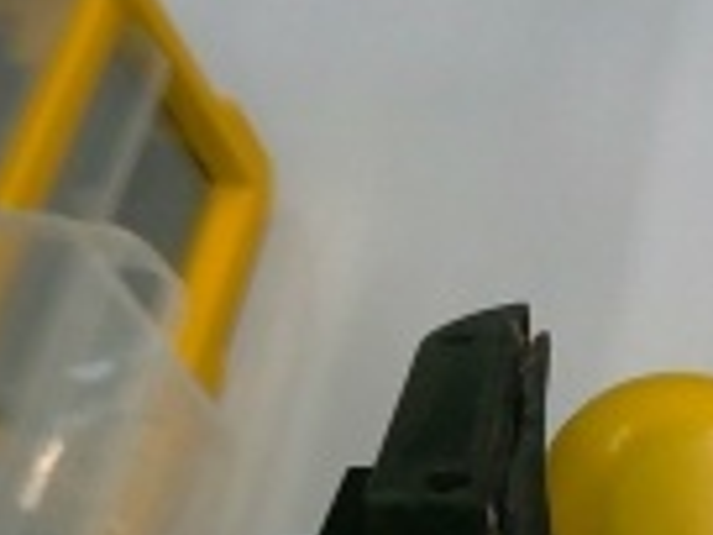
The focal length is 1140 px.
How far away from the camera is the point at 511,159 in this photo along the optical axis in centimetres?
41.8

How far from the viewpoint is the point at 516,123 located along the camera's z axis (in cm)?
42.6

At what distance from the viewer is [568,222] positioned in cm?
39.8

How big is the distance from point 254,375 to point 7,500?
0.762ft

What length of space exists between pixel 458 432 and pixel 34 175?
0.248 m

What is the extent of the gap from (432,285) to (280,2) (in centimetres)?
15.4

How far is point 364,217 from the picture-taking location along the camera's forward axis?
0.422 metres

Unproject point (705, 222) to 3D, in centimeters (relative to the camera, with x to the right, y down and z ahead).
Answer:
(12.0, -1.6, 38.3)

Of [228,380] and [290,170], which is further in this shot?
[290,170]

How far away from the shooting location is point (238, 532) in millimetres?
371

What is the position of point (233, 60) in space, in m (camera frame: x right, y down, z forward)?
(-0.046, -0.081, 0.477)

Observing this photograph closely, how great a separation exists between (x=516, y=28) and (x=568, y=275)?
4.49 inches

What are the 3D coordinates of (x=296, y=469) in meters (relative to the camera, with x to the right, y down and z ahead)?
(-0.019, 0.066, 0.377)

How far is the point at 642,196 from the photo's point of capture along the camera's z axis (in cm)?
39.5

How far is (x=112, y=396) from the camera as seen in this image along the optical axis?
178 mm

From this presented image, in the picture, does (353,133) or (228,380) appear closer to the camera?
(228,380)

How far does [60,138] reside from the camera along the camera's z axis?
0.320m

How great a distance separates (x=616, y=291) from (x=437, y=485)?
31.5 cm

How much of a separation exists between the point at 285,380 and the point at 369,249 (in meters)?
0.056

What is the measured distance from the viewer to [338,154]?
1.442 ft
